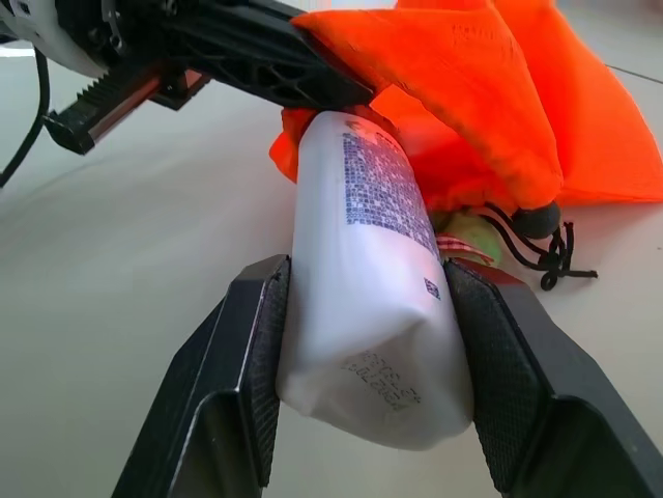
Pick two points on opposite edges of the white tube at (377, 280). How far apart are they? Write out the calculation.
True size ≈ 3.3 cm
Endpoints: (291, 272), (449, 288)
Size in pixels = √((449 − 291)² + (288 − 272)²) = 159 px
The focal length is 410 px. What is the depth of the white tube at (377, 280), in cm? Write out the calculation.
Depth = focal length × true size ÷ size in pixels = 410 × 3.3 ÷ 159 = 8.5 cm
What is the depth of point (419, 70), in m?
0.112
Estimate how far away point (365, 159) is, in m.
0.113
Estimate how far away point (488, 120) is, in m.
0.112
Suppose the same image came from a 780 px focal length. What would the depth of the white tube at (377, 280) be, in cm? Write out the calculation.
Depth = focal length × true size ÷ size in pixels = 780 × 3.3 ÷ 159 = 16.2 cm
